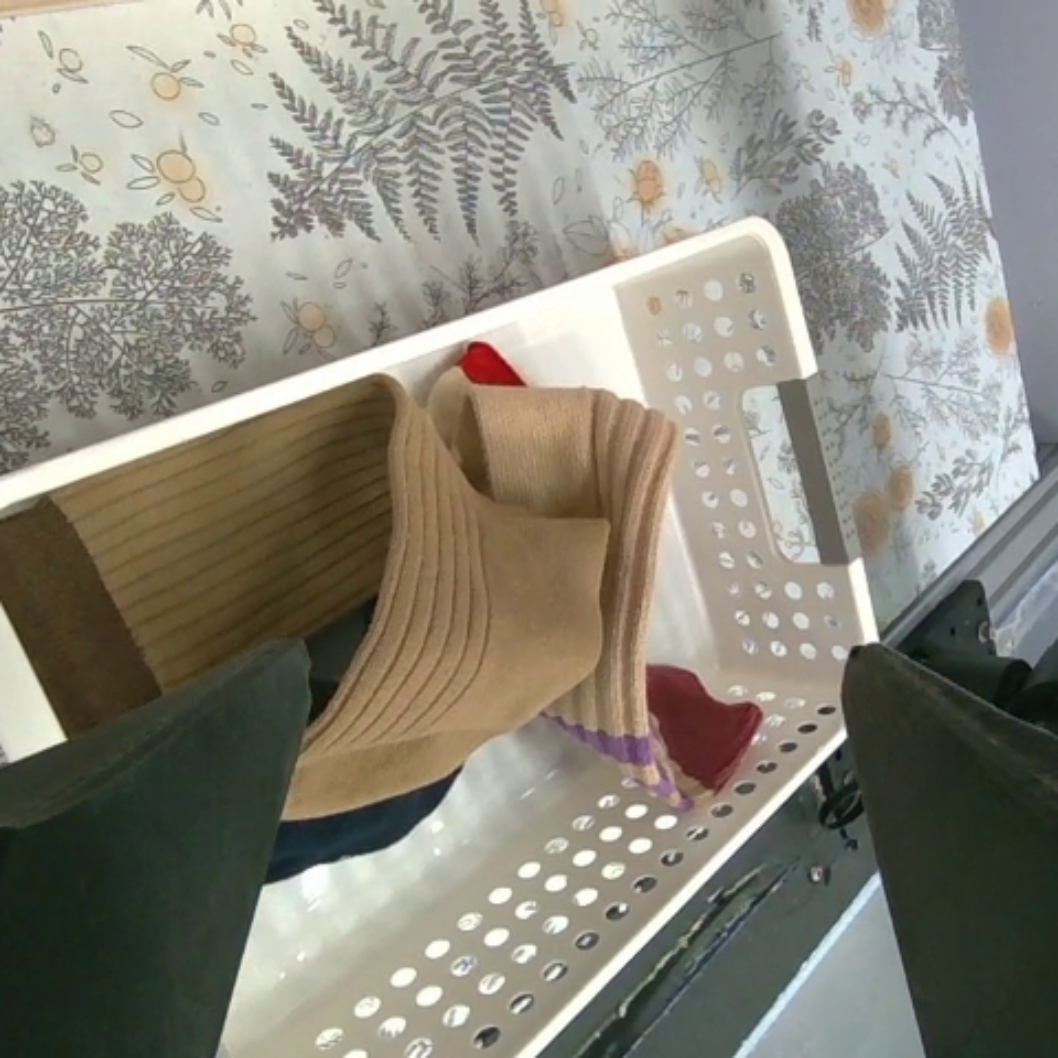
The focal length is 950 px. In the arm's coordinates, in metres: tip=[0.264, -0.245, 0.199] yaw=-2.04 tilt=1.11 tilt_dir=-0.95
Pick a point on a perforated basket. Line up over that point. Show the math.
Perforated basket: pixel (433, 948)
Where the gripper would land: (180, 621)
Offset right in the picture ~ 0.090 m
Offset up in the picture ~ -0.117 m
Picture right, in the arm's axes = (cos(yaw), sin(yaw)) = (cos(-2.04), sin(-2.04)) = (-0.452, -0.892)
Picture up, in the arm's axes = (-sin(yaw), cos(yaw)) = (0.892, -0.452)
Move = offset right * picture right + offset up * picture up = 0.090 * (-0.452, -0.892) + (-0.117) * (0.892, -0.452) = (-0.145, -0.027) m
Target = tip + move = (0.264, -0.245) + (-0.145, -0.027) = (0.119, -0.272) m
Distance to move = sqrt((-0.145)**2 + (-0.027)**2) = 0.147 m
Lined up to begin with (within 0.02 m)? 0.147 >= 0.02, so no
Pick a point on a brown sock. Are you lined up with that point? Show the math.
Brown sock: pixel (309, 512)
Where the gripper would land: (180, 621)
Offset right in the picture ~ 0.038 m
Offset up in the picture ~ 0.034 m
Picture right, in the arm's axes = (cos(yaw), sin(yaw)) = (cos(-2.04), sin(-2.04)) = (-0.452, -0.892)
Picture up, in the arm's axes = (-sin(yaw), cos(yaw)) = (0.892, -0.452)
Move = offset right * picture right + offset up * picture up = 0.038 * (-0.452, -0.892) + 0.034 * (0.892, -0.452) = (0.013, -0.049) m
Target = tip + move = (0.264, -0.245) + (0.013, -0.049) = (0.277, -0.294) m
Distance to move = sqrt(0.013**2 + (-0.049)**2) = 0.051 m
Lined up (within 0.02 m)? 0.051 >= 0.02, so no
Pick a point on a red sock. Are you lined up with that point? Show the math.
Red sock: pixel (706, 728)
Where the gripper would land: (180, 621)
Offset right in the picture ~ 0.200 m
Offset up in the picture ~ -0.048 m
Picture right, in the arm's axes = (cos(yaw), sin(yaw)) = (cos(-2.04), sin(-2.04)) = (-0.452, -0.892)
Picture up, in the arm's axes = (-sin(yaw), cos(yaw)) = (0.892, -0.452)
Move = offset right * picture right + offset up * picture up = 0.200 * (-0.452, -0.892) + (-0.048) * (0.892, -0.452) = (-0.133, -0.157) m
Target = tip + move = (0.264, -0.245) + (-0.133, -0.157) = (0.131, -0.402) m
Distance to move = sqrt((-0.133)**2 + (-0.157)**2) = 0.206 m
Lined up (within 0.02 m)? 0.206 >= 0.02, so no
